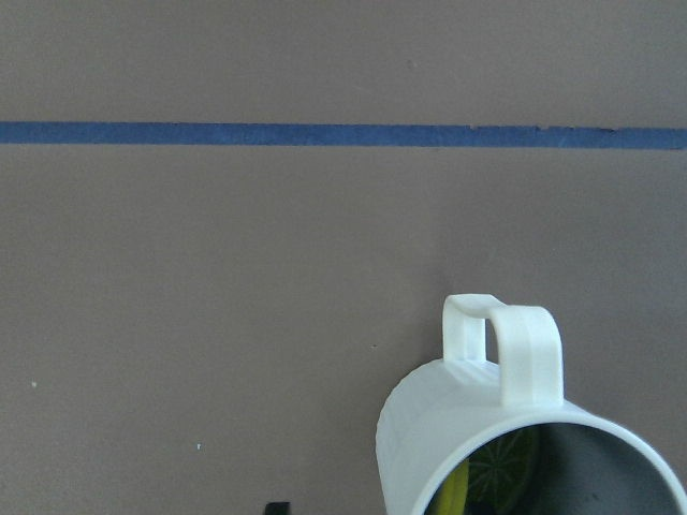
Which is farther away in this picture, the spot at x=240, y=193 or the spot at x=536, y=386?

The spot at x=240, y=193, I'd say.

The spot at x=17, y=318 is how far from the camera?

0.223 m or so.

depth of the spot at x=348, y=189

Roughly 0.228 m from the viewpoint.

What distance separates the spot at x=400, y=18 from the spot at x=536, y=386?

About 0.169 m apart.

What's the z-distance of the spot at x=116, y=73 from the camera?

0.224 m or so.

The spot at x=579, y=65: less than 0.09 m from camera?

no

